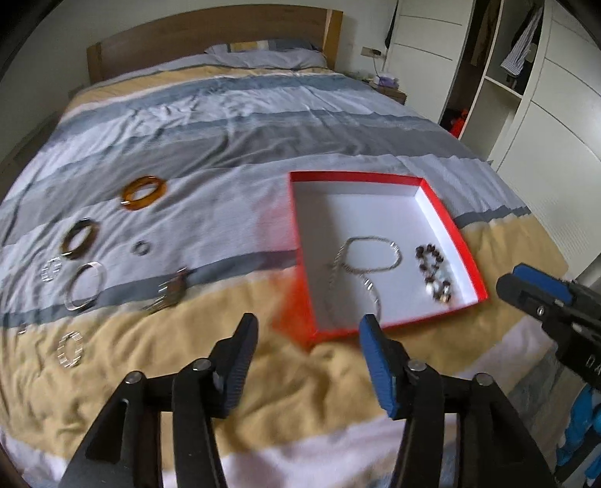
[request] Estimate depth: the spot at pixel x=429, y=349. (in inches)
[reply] 7.6 inches
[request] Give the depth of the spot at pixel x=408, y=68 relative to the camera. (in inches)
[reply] 52.7 inches
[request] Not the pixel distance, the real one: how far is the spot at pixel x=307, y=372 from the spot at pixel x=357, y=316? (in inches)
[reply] 3.0 inches
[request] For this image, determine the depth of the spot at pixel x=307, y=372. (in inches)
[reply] 7.2 inches
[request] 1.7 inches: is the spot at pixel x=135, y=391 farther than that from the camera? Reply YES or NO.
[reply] YES
